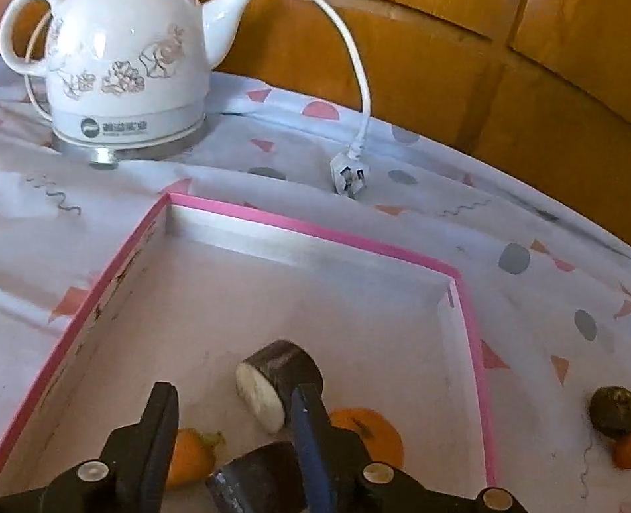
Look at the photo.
> What's the depth of pixel column 265, row 386 in this frame?
A: 249 mm
B: 151 mm
B
> the depth at pixel column 5, row 31?
A: 240 mm
B: 114 mm
C: 505 mm
A
> Straight-line distance, pixel column 467, row 329 to pixel column 545, row 114?
A: 159 mm
B: 340 mm
C: 109 mm
D: 232 mm
B
> What is the depth value of pixel column 10, row 484?
A: 204 mm
B: 98 mm
C: 424 mm
D: 47 mm
B
